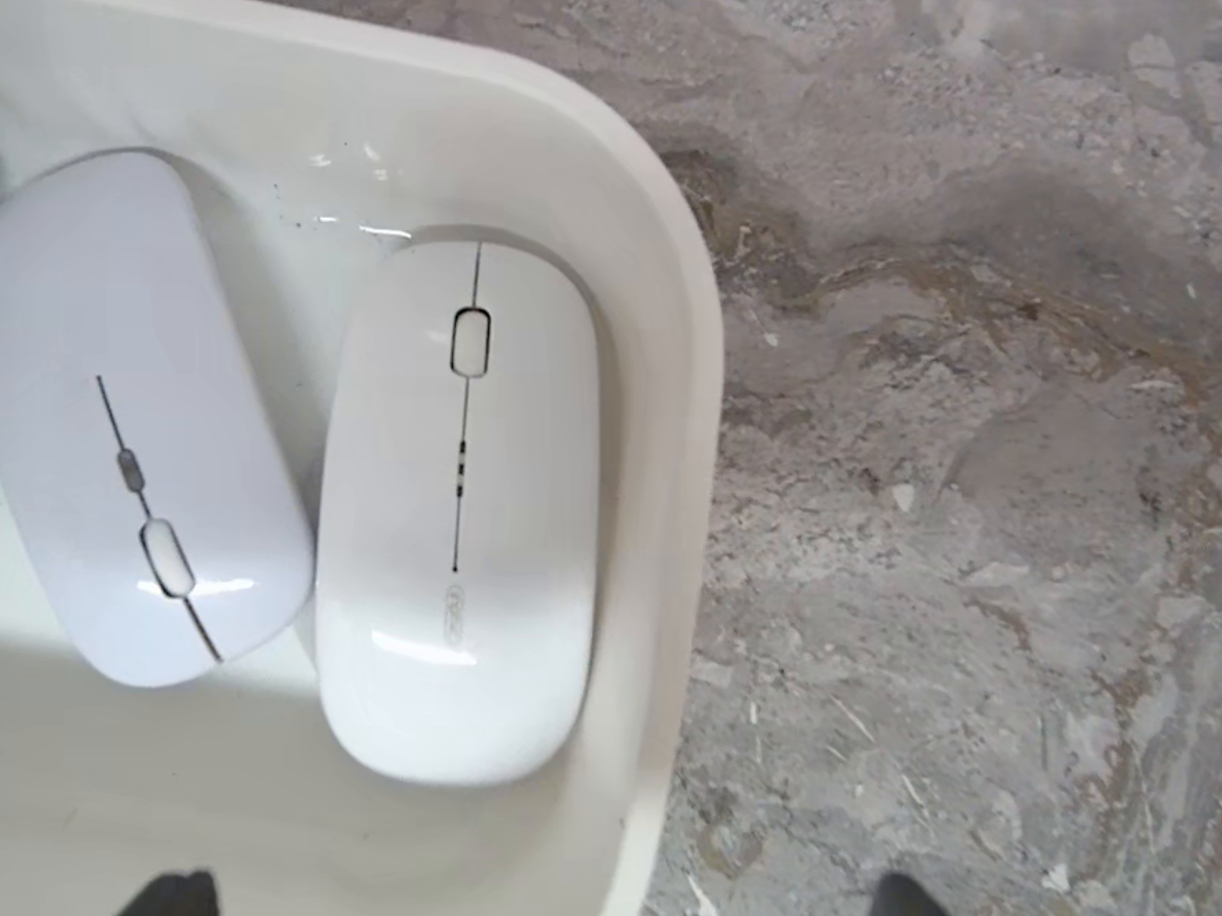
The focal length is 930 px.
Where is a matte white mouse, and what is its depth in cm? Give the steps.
Position in the image: (459, 513)
Edges: (321, 507), (597, 520)
Apparent size = sqrt((597 - 321)^2 + (520 - 507)^2) = 276 px
True size ≈ 5.6 cm
Depth = focal length * true size / apparent size = 930 * 5.6 / 276 = 18.9 cm
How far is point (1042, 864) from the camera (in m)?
0.21
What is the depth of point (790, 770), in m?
0.21
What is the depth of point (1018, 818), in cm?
21.2
